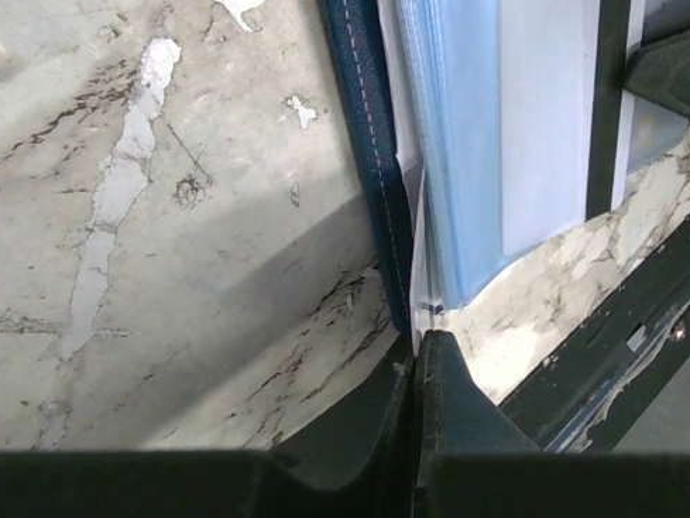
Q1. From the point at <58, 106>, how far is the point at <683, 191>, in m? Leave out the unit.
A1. 0.269

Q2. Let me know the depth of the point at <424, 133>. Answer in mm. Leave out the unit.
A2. 147

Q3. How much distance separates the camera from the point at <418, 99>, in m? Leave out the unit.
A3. 0.142

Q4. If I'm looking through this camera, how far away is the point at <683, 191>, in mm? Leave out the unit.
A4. 276

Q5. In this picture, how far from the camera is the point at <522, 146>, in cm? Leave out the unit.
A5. 16.5

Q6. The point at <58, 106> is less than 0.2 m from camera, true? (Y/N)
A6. Y

